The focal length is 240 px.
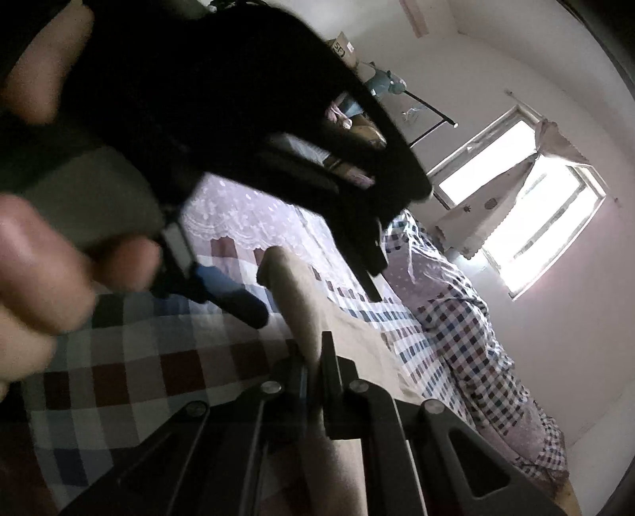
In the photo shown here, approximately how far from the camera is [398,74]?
1.533m

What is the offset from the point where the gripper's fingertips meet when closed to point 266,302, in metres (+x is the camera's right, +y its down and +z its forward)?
(-0.039, -0.015, 0.064)

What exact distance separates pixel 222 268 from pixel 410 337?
1.689 feet

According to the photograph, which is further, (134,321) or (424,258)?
(424,258)

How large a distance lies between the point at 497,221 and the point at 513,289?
0.402 metres

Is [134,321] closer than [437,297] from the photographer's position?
Yes

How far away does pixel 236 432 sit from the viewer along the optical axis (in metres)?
0.055

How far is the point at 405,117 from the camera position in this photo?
132.3cm

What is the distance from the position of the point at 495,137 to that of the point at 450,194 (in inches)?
24.93

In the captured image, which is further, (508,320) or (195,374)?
(508,320)

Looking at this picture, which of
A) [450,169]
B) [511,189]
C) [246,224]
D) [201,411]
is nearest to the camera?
[201,411]

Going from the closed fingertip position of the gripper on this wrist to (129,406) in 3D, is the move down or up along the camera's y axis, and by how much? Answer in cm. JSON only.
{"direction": "down", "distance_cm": 3.2}

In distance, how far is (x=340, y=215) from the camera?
9.0 centimetres

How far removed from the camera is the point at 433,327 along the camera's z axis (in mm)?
758

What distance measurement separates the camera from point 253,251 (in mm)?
223

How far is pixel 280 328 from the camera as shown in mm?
186

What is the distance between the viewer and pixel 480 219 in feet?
3.607

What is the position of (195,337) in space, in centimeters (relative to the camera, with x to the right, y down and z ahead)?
(-7.1, 3.7, 13.2)

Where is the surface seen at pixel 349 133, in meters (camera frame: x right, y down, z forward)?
(0.011, -0.043, 0.065)

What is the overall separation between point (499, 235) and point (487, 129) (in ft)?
2.592

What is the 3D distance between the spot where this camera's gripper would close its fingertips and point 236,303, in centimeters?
4.9

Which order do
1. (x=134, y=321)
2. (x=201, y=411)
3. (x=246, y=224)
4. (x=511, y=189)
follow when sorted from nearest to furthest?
(x=201, y=411)
(x=134, y=321)
(x=246, y=224)
(x=511, y=189)

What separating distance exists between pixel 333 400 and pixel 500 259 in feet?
5.098

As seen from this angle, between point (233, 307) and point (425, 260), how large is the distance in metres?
0.844

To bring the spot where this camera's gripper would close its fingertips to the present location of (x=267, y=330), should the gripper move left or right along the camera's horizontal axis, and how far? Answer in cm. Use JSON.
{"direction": "left", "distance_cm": 3.4}

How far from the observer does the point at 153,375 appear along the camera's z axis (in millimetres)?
105

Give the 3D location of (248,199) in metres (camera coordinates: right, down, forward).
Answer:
(-0.076, -0.089, 0.271)
